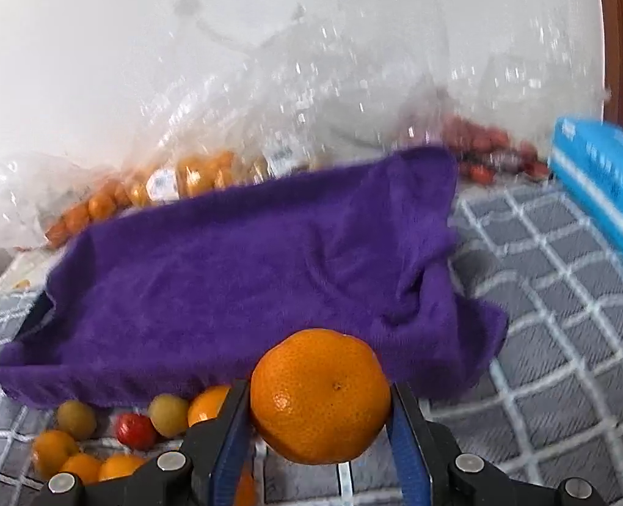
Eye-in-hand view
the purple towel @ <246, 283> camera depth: 0.277 metres
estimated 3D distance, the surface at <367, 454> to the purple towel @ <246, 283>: 0.159 metres
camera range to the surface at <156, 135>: 0.439 metres
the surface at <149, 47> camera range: 0.433 metres
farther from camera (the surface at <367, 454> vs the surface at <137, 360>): The surface at <137, 360>
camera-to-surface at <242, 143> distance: 0.430 metres
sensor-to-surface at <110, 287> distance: 0.319 metres
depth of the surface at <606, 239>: 0.217 metres
